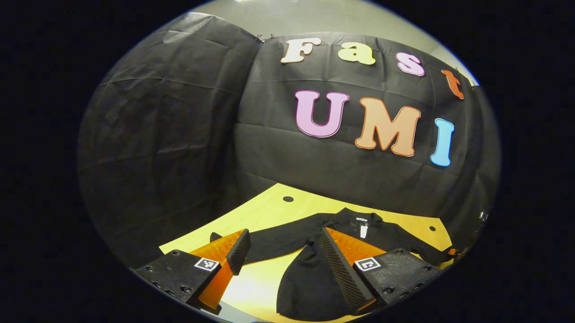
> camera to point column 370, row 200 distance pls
around 26.3 in
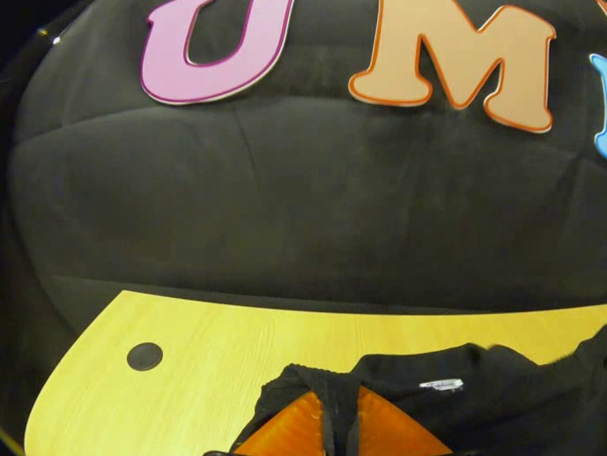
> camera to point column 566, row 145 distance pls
around 11.8 in
